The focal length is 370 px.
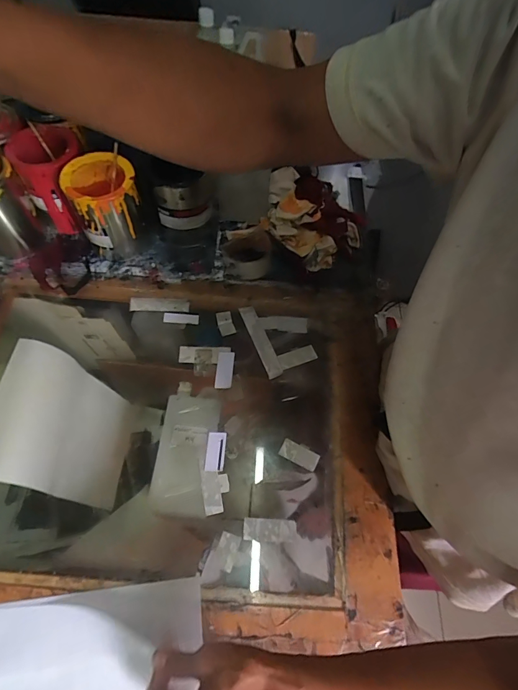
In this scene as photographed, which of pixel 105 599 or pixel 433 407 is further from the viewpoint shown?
pixel 105 599

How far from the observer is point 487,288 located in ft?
0.919

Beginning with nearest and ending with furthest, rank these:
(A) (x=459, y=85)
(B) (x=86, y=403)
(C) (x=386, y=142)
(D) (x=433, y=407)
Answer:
(A) (x=459, y=85)
(C) (x=386, y=142)
(D) (x=433, y=407)
(B) (x=86, y=403)

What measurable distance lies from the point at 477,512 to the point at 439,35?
13.85 inches

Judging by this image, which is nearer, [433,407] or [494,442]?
[494,442]

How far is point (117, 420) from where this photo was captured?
29.26 inches

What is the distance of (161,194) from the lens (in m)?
0.590

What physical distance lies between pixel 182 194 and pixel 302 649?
640mm

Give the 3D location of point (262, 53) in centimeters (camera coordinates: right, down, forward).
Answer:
(0.6, -54.1, 68.9)

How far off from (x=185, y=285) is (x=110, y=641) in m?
0.505

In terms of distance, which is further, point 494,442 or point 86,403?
point 86,403

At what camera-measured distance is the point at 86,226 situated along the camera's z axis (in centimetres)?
59.6

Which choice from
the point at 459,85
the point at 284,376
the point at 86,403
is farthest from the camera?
the point at 86,403

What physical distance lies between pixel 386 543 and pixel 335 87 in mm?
515

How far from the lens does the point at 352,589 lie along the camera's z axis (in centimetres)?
46.8

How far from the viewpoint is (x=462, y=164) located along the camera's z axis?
0.950 feet

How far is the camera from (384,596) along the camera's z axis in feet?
1.520

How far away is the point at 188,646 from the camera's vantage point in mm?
426

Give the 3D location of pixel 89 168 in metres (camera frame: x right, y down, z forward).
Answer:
(-0.278, -0.290, 0.611)

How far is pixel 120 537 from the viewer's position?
88.0 cm

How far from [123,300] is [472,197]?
558mm

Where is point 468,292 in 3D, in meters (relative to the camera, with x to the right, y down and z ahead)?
(0.174, -0.043, 0.308)

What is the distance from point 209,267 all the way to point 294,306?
17.2 centimetres
